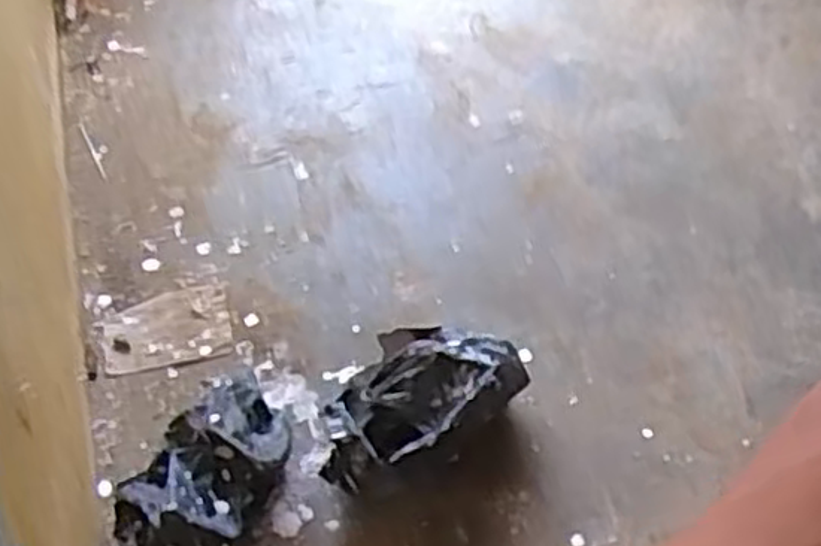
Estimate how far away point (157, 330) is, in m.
1.00
